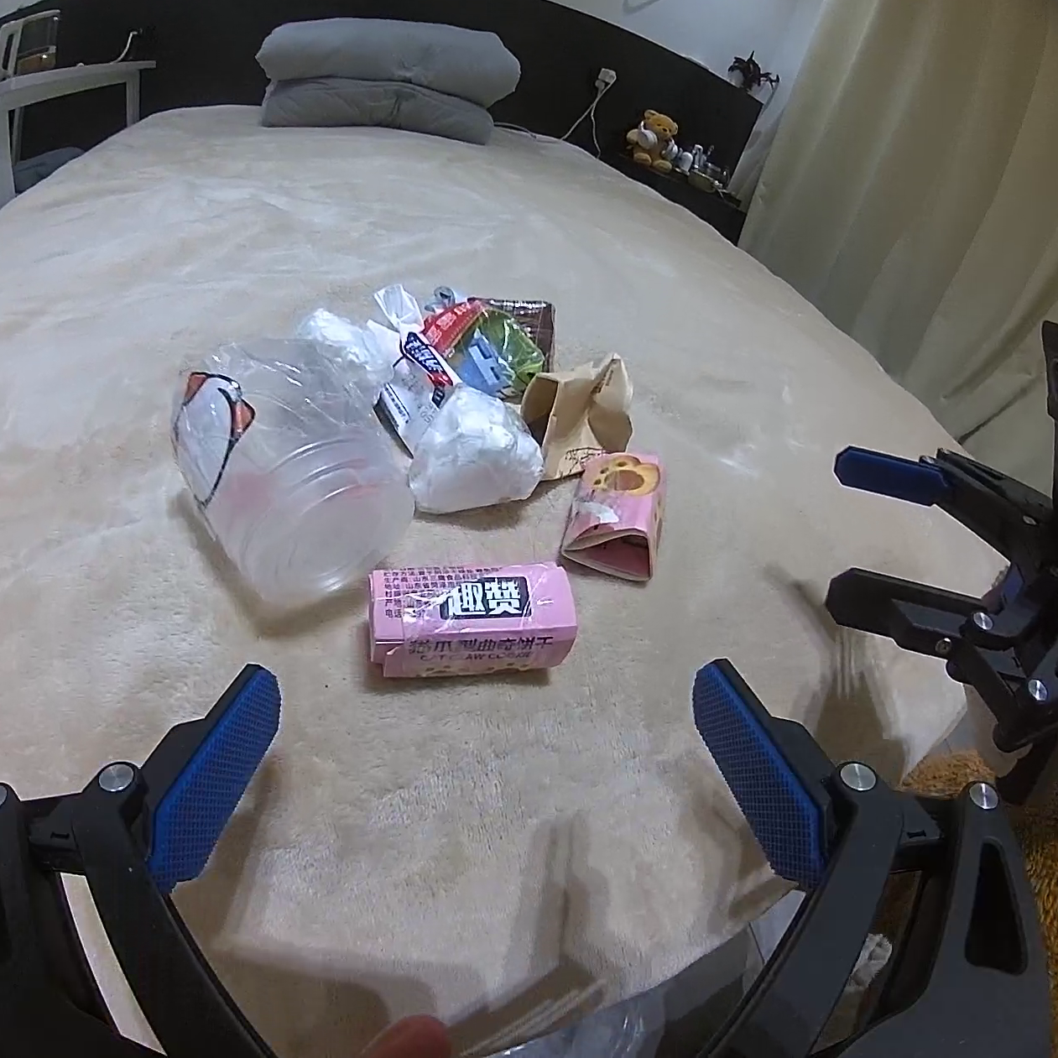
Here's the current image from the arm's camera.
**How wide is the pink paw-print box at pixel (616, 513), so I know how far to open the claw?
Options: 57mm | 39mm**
39mm

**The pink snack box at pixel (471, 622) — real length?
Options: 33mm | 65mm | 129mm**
65mm

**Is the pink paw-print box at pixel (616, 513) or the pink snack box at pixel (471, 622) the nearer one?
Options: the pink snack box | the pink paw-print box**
the pink snack box

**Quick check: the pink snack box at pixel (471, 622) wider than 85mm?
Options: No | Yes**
No

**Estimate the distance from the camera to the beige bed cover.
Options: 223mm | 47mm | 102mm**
223mm

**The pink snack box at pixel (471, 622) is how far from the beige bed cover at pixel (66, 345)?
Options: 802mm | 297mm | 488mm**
297mm

